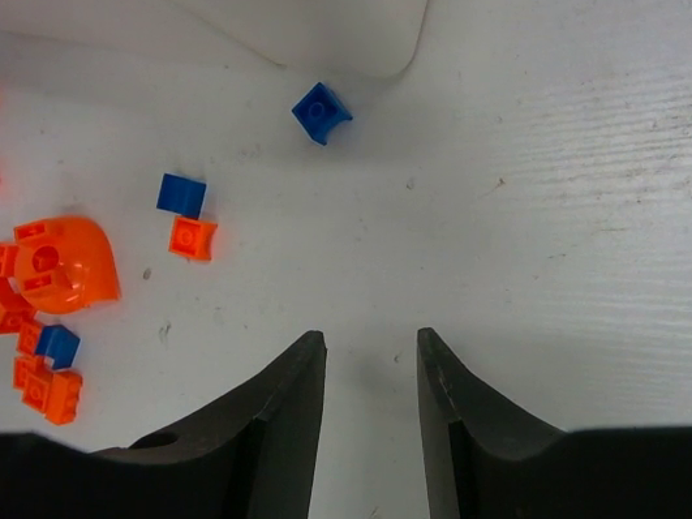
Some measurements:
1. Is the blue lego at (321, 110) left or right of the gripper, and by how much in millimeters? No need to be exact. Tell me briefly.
I'd say 20 millimeters left.
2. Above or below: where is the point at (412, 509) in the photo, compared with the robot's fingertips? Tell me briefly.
In the photo, the point at (412, 509) is below the robot's fingertips.
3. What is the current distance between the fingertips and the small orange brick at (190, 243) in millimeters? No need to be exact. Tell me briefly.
105 millimeters in a straight line.
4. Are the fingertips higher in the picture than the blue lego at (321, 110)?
No.
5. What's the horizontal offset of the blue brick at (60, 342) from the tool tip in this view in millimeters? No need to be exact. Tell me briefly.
Roughly 152 millimeters left for the blue brick at (60, 342).
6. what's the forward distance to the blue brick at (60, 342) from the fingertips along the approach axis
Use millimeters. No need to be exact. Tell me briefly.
The blue brick at (60, 342) is 52 millimeters ahead.
